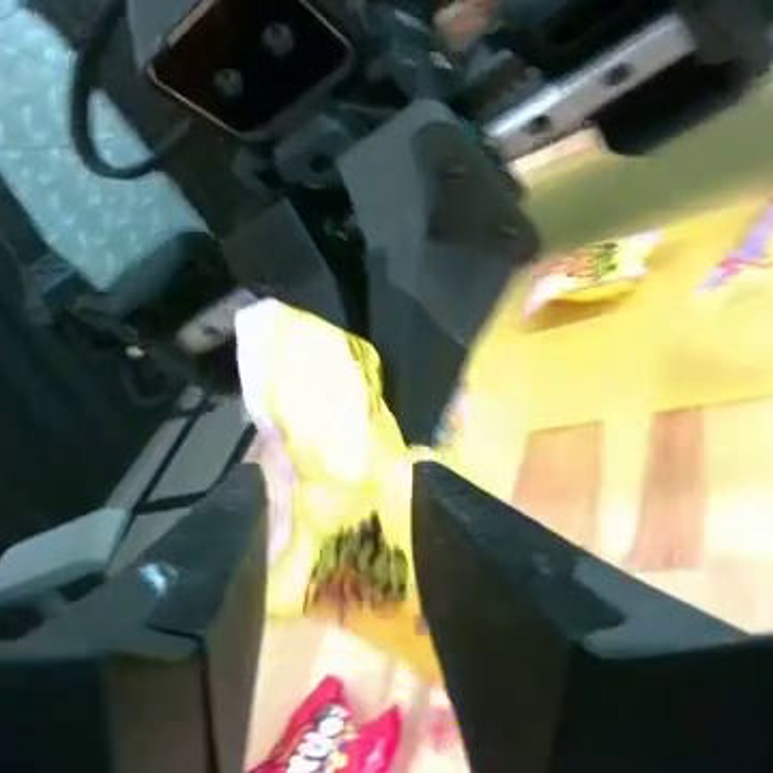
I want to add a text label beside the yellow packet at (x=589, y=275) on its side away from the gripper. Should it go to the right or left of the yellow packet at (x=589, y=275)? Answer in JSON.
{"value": "right"}
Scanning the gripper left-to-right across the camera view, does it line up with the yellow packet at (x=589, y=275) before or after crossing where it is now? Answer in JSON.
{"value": "after"}
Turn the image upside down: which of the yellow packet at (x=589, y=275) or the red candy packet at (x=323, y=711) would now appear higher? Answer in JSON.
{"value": "the red candy packet"}
